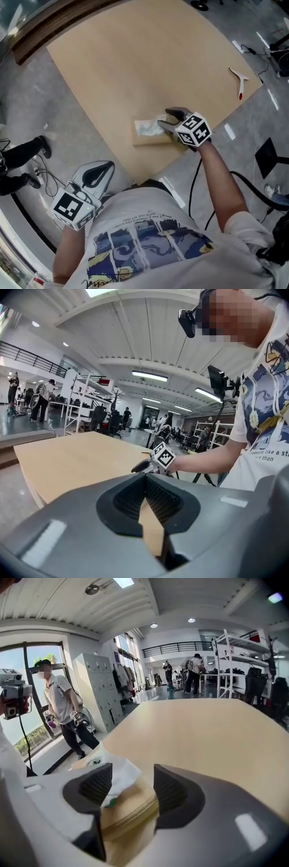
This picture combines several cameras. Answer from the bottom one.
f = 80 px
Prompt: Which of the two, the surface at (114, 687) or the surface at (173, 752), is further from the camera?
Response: the surface at (114, 687)

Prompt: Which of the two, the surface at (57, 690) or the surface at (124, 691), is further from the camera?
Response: the surface at (124, 691)

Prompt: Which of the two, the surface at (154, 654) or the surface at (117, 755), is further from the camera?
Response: the surface at (154, 654)

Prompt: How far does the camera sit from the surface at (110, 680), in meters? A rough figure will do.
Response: 2.0 metres

